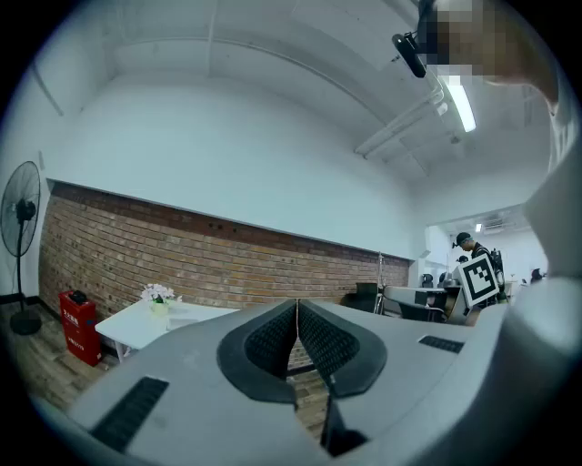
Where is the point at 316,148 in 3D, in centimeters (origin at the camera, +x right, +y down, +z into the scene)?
(26.9, -92.5, 136.5)

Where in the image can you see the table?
[136, 327]

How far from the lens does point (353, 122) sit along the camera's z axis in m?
1.546

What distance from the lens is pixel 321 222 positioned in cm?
123.7

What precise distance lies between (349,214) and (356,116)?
4.658 ft

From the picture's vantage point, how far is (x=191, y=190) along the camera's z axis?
2.702ft

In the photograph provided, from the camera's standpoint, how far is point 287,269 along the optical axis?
1181 millimetres

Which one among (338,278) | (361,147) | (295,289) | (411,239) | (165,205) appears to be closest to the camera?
(165,205)

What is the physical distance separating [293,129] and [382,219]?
1583mm

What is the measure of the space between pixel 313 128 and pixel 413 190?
272.4 cm

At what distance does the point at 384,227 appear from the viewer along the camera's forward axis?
1.674 meters

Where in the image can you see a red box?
(76,323)

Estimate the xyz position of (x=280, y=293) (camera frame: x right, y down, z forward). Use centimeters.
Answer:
(-10.2, 52.2, 112.1)

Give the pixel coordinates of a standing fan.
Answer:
(20, 227)

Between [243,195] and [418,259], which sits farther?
[418,259]

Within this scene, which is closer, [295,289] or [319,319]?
[319,319]

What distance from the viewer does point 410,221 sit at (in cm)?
213.8

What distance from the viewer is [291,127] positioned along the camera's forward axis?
126.8 cm

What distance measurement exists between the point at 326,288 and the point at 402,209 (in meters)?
1.998

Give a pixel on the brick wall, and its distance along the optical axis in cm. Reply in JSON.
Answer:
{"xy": [227, 255], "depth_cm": 99.9}

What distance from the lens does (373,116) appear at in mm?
1383
